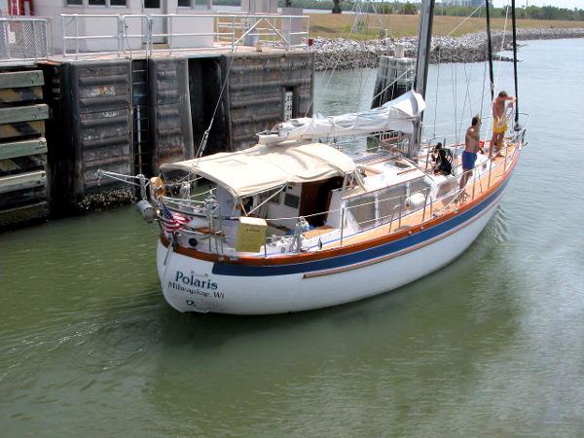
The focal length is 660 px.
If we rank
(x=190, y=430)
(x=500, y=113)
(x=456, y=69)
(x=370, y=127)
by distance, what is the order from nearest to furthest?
(x=190, y=430) < (x=370, y=127) < (x=500, y=113) < (x=456, y=69)

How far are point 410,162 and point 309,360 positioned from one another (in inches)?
216

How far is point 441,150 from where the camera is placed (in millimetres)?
14422

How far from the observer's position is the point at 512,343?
1168cm

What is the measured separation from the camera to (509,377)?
34.9 ft

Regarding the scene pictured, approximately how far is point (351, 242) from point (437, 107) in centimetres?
2199

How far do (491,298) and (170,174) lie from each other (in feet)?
30.0

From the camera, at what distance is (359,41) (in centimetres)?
5472

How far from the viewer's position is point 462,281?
13.8m

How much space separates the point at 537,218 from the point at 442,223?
5791 mm

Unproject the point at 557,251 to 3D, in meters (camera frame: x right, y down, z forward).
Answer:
(6.21, 0.76, 15.43)

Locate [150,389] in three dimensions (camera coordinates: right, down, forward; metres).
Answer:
(-2.11, 2.55, 9.84)

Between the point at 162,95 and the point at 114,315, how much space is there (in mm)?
7355

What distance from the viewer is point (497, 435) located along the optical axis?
931 cm

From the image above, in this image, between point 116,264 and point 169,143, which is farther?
point 169,143

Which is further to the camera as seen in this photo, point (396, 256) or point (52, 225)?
point (52, 225)

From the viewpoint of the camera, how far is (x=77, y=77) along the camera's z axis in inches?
599

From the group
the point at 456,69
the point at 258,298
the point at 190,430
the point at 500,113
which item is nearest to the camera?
the point at 190,430

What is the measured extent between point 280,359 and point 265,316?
3.38 ft

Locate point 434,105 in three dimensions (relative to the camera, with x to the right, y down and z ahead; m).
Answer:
(6.99, -5.56, 32.34)

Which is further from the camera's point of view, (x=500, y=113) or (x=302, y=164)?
(x=500, y=113)

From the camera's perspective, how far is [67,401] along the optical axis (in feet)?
31.1

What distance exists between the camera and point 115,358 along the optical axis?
10.4 m
